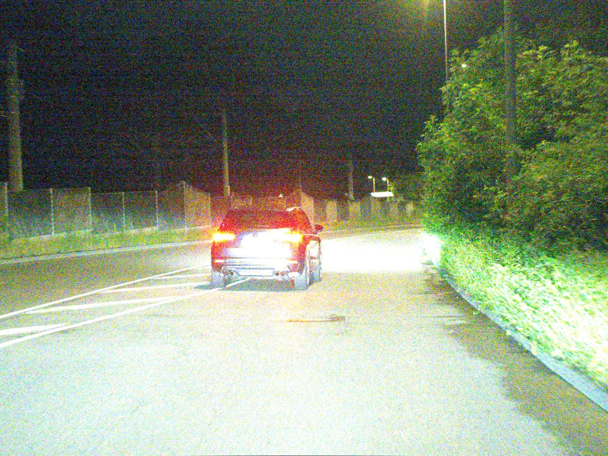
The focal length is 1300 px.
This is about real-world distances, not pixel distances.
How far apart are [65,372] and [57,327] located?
4.69 metres

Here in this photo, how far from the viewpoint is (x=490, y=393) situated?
11.3m

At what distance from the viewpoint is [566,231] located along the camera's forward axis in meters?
15.8

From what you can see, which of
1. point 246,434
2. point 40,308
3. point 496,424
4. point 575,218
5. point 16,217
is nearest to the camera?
point 246,434

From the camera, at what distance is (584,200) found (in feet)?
52.2

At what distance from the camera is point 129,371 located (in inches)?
486

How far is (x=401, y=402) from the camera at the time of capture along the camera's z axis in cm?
1057

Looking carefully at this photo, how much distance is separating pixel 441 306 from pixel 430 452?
12.1 metres

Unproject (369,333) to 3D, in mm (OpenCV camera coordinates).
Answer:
(814, 1300, 16220)

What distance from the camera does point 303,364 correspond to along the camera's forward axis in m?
13.0

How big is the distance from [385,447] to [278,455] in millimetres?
811

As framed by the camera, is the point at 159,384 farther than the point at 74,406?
Yes

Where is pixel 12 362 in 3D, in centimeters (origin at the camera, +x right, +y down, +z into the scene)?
(-291, 133, 1295)

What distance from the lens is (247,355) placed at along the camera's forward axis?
13.7 meters

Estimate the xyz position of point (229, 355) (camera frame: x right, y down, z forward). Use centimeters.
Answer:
(-78, 133, 1365)

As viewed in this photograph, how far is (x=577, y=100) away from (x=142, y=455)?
1327cm

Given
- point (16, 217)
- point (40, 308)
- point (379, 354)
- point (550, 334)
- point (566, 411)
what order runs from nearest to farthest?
1. point (566, 411)
2. point (550, 334)
3. point (379, 354)
4. point (40, 308)
5. point (16, 217)

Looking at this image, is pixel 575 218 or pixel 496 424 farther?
pixel 575 218

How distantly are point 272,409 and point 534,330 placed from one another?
16.3 ft

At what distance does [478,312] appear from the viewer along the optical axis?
770 inches

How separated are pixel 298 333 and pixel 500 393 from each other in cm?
525

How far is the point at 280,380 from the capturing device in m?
11.8

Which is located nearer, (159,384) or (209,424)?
(209,424)
